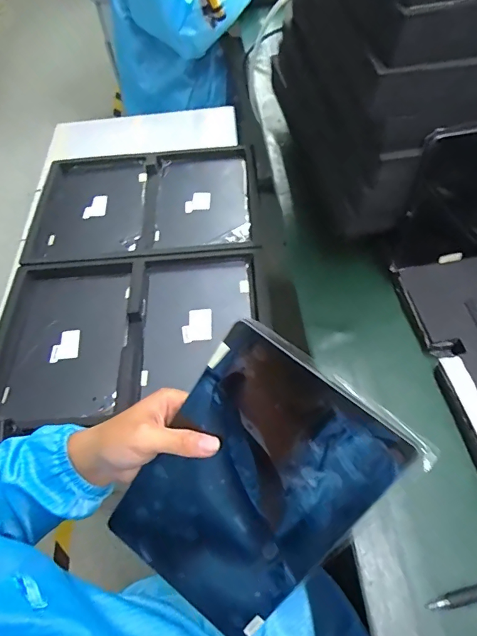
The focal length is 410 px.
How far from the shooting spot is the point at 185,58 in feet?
3.412

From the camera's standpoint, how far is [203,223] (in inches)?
29.88

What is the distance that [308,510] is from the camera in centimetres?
50.4

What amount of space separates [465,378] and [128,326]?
0.451 meters

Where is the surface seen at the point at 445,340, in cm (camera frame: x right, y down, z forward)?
(22.7, 2.6, 46.2)

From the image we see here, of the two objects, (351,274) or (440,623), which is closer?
(440,623)

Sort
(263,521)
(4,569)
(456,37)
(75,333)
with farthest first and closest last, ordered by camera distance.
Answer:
1. (75,333)
2. (263,521)
3. (456,37)
4. (4,569)

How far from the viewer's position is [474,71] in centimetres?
36.1

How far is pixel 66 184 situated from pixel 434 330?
2.365 feet

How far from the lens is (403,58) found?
1.140ft

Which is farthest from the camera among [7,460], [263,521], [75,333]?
[75,333]

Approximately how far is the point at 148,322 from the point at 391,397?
0.368m

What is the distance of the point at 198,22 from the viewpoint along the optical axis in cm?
91.2

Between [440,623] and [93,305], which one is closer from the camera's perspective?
[440,623]

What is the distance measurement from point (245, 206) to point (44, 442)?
1.815 feet

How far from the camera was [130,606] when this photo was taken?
1.274ft

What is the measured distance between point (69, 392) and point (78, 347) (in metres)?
0.076

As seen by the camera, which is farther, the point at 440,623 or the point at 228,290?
the point at 228,290

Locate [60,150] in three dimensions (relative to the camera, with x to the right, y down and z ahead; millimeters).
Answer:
(-401, -374, 925)

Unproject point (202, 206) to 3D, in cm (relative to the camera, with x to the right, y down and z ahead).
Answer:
(-7.0, -20.9, 77.8)

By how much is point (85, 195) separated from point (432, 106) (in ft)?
2.049

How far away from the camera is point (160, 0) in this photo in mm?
920

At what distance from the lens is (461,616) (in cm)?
34.5
